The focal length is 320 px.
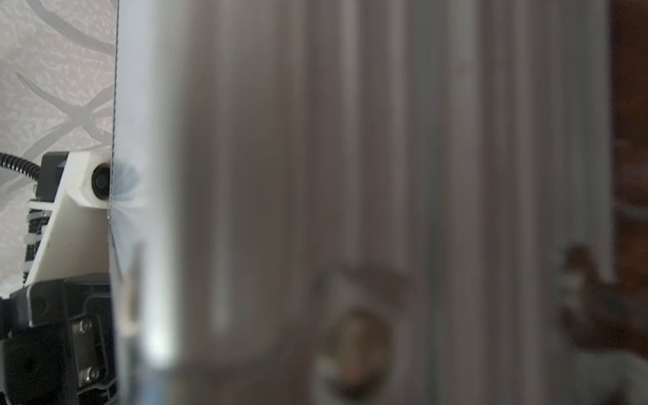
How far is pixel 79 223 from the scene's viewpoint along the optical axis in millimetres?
169

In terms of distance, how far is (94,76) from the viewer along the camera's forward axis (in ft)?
1.759

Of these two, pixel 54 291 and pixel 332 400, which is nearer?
pixel 332 400

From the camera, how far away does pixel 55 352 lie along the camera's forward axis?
0.444 feet

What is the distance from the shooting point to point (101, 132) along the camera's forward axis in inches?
21.61

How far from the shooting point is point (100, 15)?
1.756ft

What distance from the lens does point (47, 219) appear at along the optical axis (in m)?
0.169

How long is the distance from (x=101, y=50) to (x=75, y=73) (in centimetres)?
6.5

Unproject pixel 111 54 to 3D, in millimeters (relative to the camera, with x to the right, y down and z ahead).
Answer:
(-422, -274, 551)

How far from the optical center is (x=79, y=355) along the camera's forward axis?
5.36 inches

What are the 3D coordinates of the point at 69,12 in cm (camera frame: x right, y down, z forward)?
(-47.8, -33.4, 50.5)

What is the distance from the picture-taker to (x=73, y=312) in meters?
0.140

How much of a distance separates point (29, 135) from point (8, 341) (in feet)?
1.826

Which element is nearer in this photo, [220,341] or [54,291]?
[220,341]

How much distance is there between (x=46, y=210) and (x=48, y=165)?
26 millimetres

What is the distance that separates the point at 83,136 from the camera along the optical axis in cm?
53.1

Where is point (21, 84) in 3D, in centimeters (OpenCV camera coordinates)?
(-53.8, -19.6, 46.9)

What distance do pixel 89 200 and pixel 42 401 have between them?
9.4cm

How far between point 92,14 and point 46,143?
0.819ft
